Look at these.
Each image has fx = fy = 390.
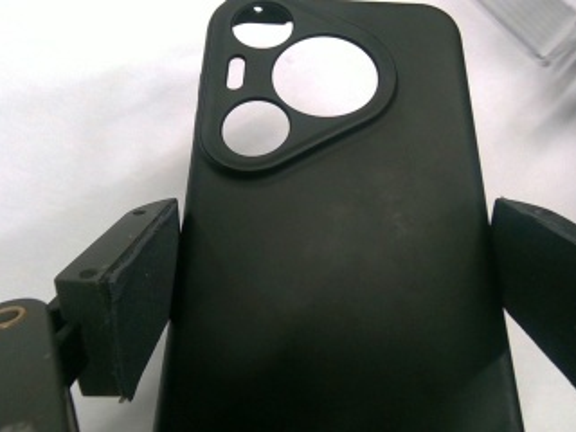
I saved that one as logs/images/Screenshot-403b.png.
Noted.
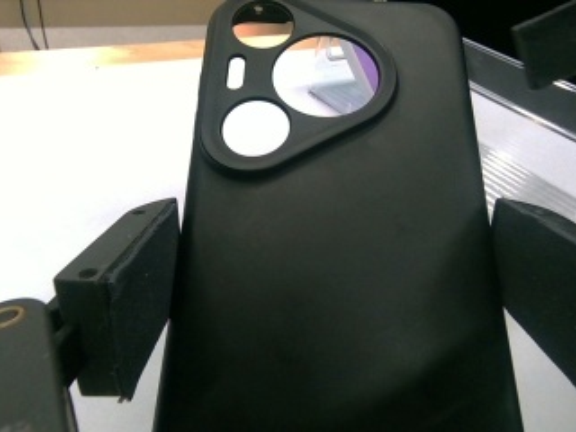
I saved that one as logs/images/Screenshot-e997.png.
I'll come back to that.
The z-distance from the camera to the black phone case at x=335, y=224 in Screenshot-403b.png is 9.2 cm.
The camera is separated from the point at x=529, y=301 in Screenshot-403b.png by 8.1 cm.
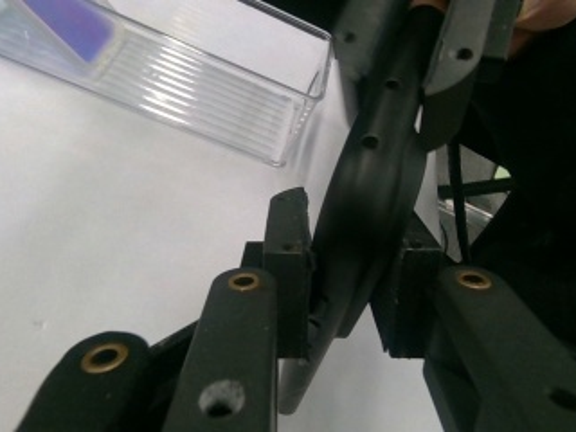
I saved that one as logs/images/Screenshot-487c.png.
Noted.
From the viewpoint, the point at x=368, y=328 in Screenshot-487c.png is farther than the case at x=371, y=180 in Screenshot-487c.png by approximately 18.5 cm.
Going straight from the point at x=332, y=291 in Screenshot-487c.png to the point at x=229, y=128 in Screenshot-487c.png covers 25.5 cm.
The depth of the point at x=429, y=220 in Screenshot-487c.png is 35.0 cm.
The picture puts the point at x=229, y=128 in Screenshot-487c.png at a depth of 32.3 cm.
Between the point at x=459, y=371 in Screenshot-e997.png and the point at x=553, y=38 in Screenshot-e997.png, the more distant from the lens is the point at x=553, y=38 in Screenshot-e997.png.
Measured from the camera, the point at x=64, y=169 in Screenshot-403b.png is 14.7 cm away.
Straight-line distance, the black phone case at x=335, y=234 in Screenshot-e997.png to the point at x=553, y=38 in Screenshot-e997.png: 11.4 cm.
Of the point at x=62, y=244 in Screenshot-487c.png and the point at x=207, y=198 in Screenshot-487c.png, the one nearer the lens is the point at x=62, y=244 in Screenshot-487c.png.
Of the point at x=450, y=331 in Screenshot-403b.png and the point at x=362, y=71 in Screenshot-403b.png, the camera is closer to the point at x=450, y=331 in Screenshot-403b.png.
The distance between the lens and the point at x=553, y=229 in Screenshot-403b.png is 7.4 cm.
